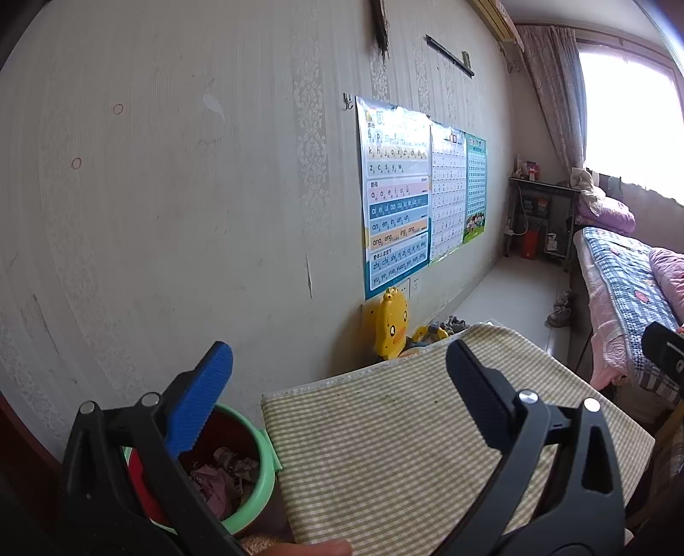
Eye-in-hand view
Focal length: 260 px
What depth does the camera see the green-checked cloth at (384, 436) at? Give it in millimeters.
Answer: Maybe 320 mm.
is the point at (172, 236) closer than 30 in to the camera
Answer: yes
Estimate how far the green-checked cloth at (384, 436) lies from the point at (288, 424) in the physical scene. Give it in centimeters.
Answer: About 14.6 cm.
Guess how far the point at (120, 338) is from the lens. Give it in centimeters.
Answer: Approximately 34.4 cm.
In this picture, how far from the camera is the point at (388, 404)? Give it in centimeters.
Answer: 37.6 cm, roughly.
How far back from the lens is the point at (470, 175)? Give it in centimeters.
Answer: Around 118.8 cm.
